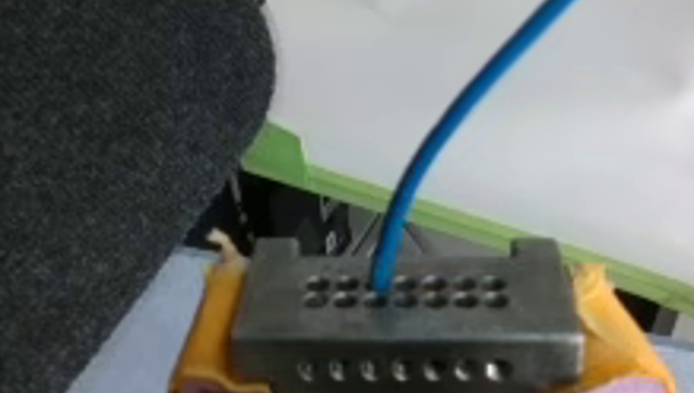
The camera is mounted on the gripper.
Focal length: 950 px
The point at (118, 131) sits 467 millimetres from the camera.
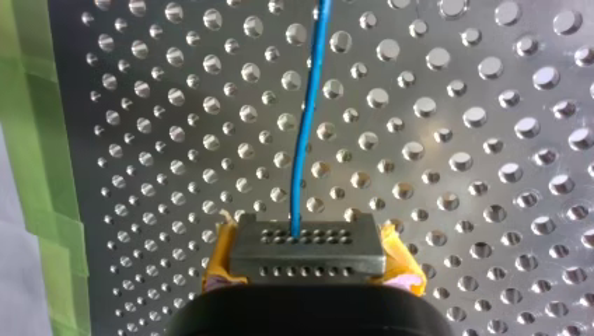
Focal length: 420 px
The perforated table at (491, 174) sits 180 millimetres from the camera.
